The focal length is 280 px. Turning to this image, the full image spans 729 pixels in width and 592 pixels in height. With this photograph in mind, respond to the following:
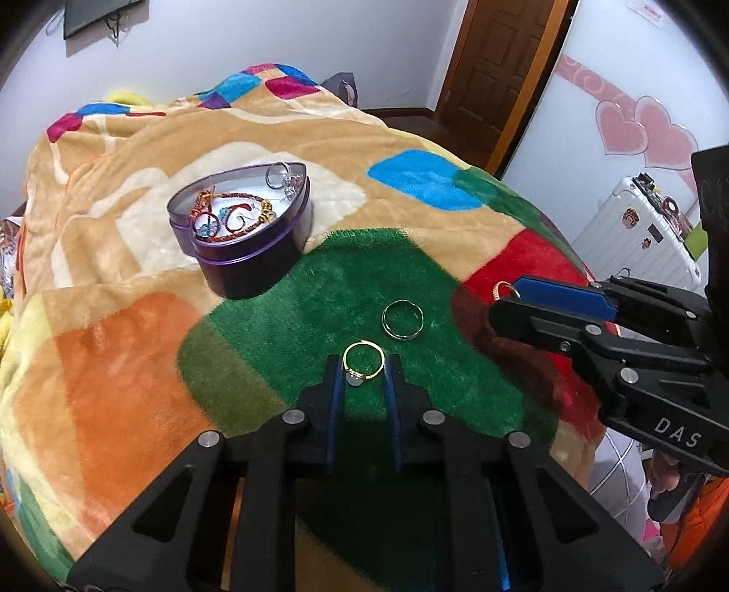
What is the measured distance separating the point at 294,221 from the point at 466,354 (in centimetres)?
11.6

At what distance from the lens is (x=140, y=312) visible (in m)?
0.122

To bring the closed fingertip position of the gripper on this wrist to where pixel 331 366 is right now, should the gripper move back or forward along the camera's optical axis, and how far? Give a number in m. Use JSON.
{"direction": "back", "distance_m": 0.022}

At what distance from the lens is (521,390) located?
125mm

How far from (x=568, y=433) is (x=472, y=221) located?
0.529 feet

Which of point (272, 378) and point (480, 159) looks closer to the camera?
point (272, 378)

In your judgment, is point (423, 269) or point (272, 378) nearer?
point (272, 378)

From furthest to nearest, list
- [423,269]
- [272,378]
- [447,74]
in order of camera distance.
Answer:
[447,74] → [423,269] → [272,378]

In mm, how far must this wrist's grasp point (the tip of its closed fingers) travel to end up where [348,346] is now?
12

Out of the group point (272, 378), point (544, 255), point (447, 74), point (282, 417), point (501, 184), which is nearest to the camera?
point (282, 417)

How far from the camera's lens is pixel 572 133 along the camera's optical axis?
68.9cm

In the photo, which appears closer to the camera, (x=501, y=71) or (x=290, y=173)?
(x=290, y=173)

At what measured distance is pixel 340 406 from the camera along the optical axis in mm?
90

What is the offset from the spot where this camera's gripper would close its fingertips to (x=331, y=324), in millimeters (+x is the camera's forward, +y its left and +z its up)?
(7, 17, 20)

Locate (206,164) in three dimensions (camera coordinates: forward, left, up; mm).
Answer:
(211, 149, 121)

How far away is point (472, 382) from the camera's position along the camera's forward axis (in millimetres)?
126

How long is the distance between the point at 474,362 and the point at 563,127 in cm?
110.8

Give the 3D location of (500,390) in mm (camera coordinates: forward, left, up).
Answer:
(125, -68, -49)

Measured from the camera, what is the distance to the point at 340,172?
22.5 cm

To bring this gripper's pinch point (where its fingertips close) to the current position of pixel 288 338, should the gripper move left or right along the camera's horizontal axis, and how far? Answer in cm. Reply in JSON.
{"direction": "left", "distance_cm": 3.7}

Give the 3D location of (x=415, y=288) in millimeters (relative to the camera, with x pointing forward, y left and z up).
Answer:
(154, -28, 3)

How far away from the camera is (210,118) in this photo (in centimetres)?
23.7

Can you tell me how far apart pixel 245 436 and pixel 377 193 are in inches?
7.50

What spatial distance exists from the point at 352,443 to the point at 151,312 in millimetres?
128

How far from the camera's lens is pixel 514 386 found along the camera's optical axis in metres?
0.126

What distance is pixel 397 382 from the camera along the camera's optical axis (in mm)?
97

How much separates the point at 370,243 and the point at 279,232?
5.5cm
